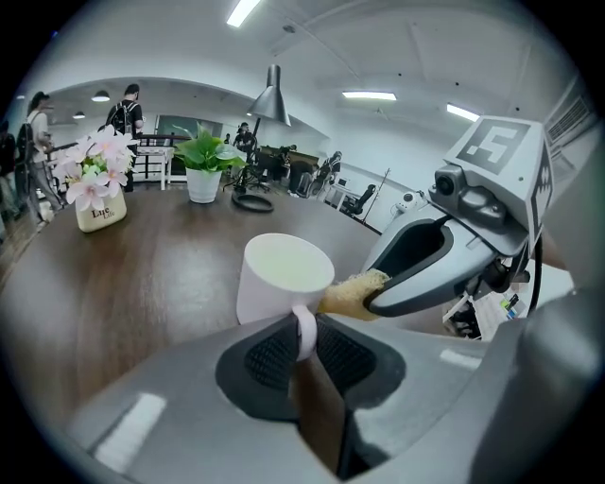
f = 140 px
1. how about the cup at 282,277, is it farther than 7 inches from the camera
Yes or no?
No.
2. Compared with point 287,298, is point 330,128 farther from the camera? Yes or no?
Yes.
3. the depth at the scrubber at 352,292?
4.1 inches.
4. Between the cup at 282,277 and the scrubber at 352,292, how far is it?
2.2 inches.
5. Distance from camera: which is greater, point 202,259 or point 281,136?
Point 281,136.
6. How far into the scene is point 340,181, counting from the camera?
150.6 inches.
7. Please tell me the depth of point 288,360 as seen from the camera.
3.1 inches.
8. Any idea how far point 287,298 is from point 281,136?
204.3 inches.
